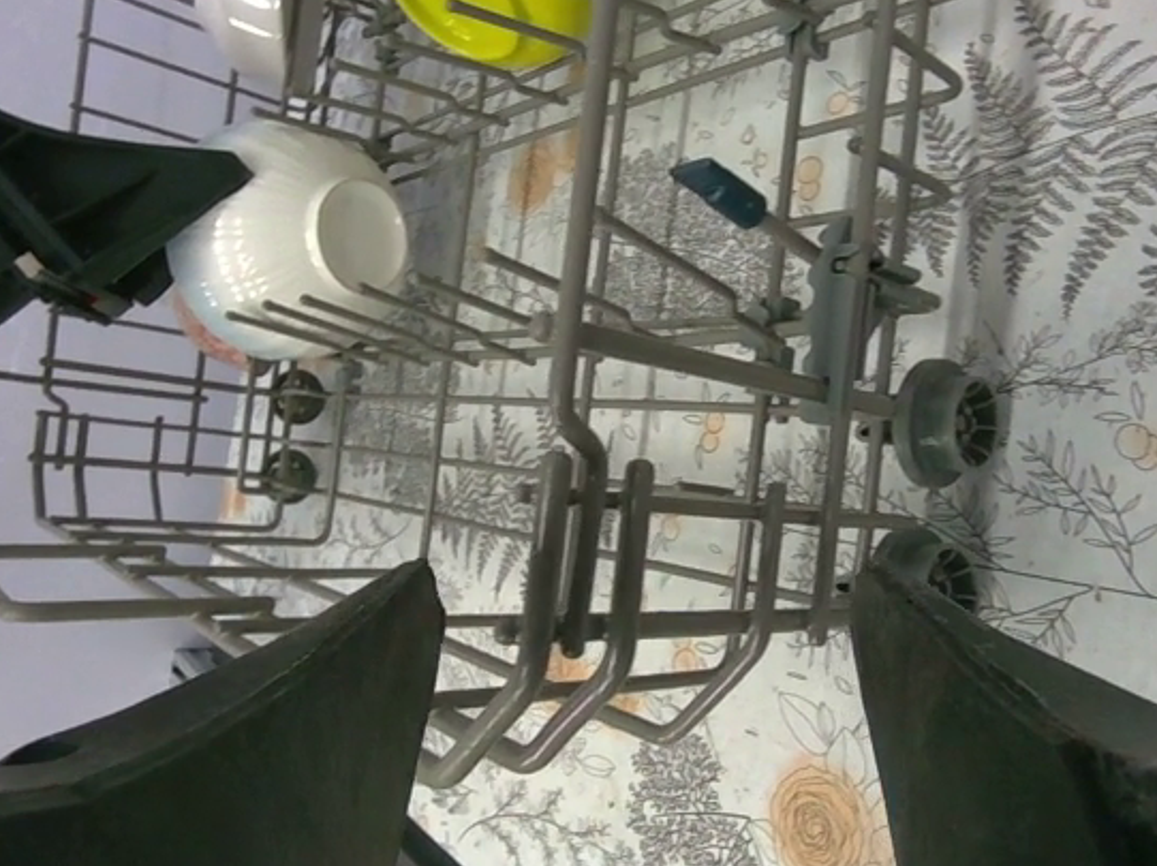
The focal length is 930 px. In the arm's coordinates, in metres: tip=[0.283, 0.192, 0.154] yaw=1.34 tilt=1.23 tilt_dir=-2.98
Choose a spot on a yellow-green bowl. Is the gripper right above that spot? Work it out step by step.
Yellow-green bowl: at (554, 5)
Spot straight below the gripper: (1059, 600)
Error right in the image: about -0.149 m
Error up in the image: about 0.234 m
Image right, in the arm's axes = (cos(yaw), sin(yaw)) = (cos(1.34), sin(1.34)) = (0.229, 0.973)
Image up, in the arm's axes = (-sin(yaw), cos(yaw)) = (-0.973, 0.229)
Move = error right * image right + error up * image up = -0.149 * (0.229, 0.973) + 0.234 * (-0.973, 0.229) = (-0.262, -0.091) m
Target = tip + move = (0.283, 0.192) + (-0.262, -0.091) = (0.021, 0.101) m
Distance to move = sqrt((-0.262)^2 + (-0.091)^2) = 0.277 m
Lined up (within 0.02 m)? 0.277 >= 0.02, so no
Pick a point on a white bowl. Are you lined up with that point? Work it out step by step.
White bowl: at (302, 236)
Spot straight below the gripper: (1059, 600)
Error right in the image: about -0.277 m
Error up in the image: about 0.169 m
Image right, in the arm's axes = (cos(yaw), sin(yaw)) = (cos(1.34), sin(1.34)) = (0.229, 0.973)
Image up, in the arm's axes = (-sin(yaw), cos(yaw)) = (-0.973, 0.229)
Move = error right * image right + error up * image up = -0.277 * (0.229, 0.973) + 0.169 * (-0.973, 0.229) = (-0.228, -0.231) m
Target = tip + move = (0.283, 0.192) + (-0.228, -0.231) = (0.055, -0.039) m
Distance to move = sqrt((-0.228)^2 + (-0.231)^2) = 0.325 m
Lined up (within 0.02 m)? 0.325 >= 0.02, so no
